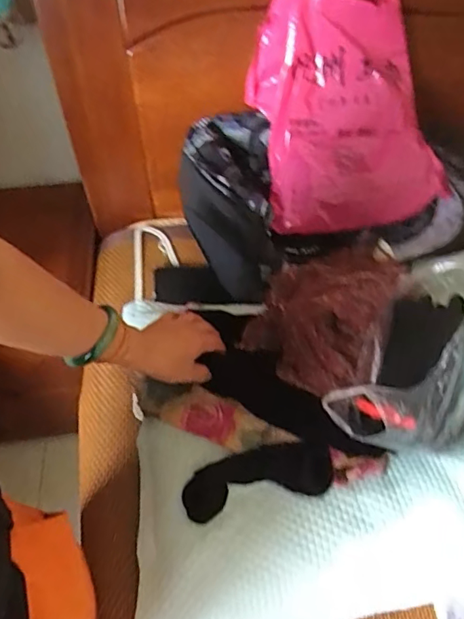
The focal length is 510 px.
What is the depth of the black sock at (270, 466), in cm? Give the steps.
Edges: (182, 497), (332, 461)
Real span ≈ 18.3 cm
Apparent span = sqrt((332 - 182)^2 + (497 - 461)^2) = 154 px
Distance = focal length * real span / apparent span = 510 * 18.3 / 154 = 60.6 cm
